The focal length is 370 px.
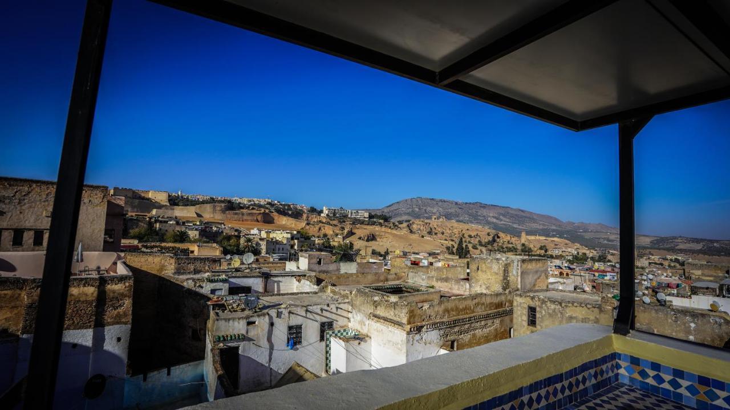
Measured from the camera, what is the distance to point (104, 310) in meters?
10.6

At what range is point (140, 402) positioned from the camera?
10.2m

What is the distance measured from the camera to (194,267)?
18188 millimetres

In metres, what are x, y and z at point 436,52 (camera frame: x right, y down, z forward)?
(0.44, -0.93, 2.23)

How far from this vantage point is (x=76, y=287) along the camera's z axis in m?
10.1

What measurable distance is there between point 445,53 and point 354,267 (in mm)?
22981

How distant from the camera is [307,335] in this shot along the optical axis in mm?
12641

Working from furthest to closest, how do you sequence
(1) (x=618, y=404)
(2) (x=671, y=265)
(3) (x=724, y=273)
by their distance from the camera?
(2) (x=671, y=265) > (3) (x=724, y=273) > (1) (x=618, y=404)

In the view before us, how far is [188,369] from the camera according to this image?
11.0 metres

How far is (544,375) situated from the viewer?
215 centimetres

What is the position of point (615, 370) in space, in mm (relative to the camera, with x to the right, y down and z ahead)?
(1904, 1259, 2787)

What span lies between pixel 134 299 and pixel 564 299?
16628 millimetres

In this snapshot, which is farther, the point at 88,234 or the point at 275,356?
the point at 88,234

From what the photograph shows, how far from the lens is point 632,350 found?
275cm

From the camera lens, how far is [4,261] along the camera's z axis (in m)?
12.1

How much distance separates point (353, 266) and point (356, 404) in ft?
77.3

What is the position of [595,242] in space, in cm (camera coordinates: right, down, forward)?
(4103, 664, 6525)

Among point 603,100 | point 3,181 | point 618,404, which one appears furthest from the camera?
point 3,181

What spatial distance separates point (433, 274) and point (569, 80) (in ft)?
54.6

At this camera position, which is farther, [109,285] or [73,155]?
[109,285]

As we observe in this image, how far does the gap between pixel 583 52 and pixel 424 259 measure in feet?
86.2

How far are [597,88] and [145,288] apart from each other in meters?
17.8

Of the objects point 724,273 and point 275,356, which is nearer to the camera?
point 275,356
